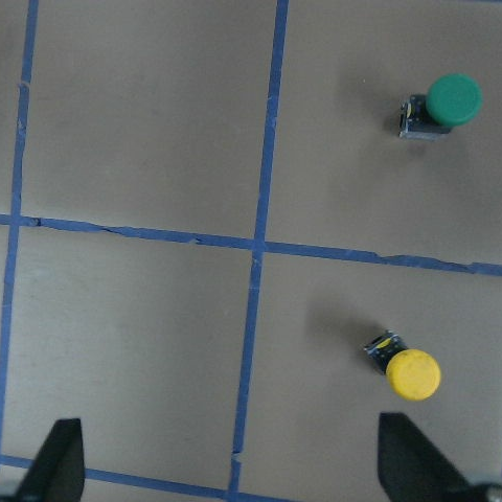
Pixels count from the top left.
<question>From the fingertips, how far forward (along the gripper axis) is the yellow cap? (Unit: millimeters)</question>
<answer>The yellow cap: 197 mm.</answer>
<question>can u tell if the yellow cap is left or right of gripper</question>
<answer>I'm going with right.</answer>
